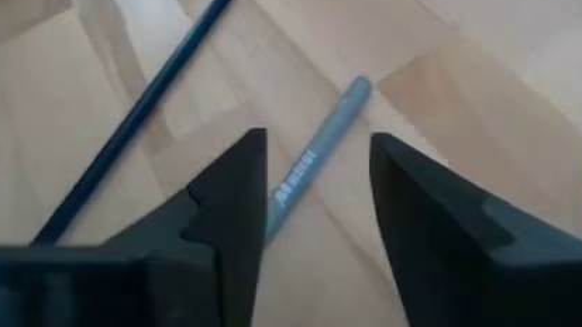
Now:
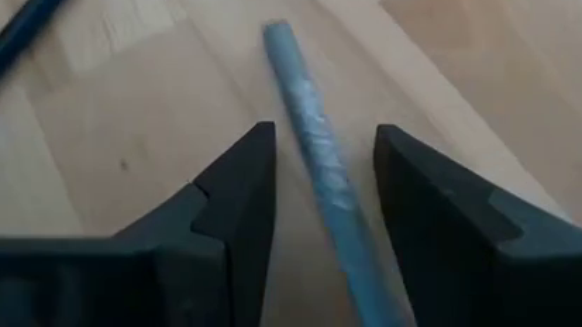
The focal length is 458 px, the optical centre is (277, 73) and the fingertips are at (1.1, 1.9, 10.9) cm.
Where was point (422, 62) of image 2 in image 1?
[406, 127]
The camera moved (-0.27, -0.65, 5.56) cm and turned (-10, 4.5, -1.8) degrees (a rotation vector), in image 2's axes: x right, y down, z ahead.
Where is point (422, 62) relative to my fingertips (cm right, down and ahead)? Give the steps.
In image 1: (406, 127)
Lens distortion: small
Without the rotation = (406, 127) rotated by (10, -4.5, 1.8) degrees = (367, 50)
Parallax in x = 367 - 422 = -55 px
Pixels from centre = 367 - 277 = 90 px
Depth = (focal length * move right - pixels from centre * move ahead) / parallax = (458 * (-0.27) - 90 * 5.56) / (-55) = (-123.66 - 500.4) / (-55) = -624.06 / (-55) = 11.3 cm
Right of the camera = (x - centre x) * depth / focal length = (422 - 277) * 11.3 / 458 = 3.6 cm
Down from the camera = (y - centre y) * depth / focal length = (62 - 73) * 11.3 / 458 = -0.3 cm
From the fingertips = (right, down, depth) - fingertips = (3.6, -0.3, 11.3) - (1.1, 1.9, 10.9) = (2.5, -2.2, 0.4) cm
Between the fingers? no
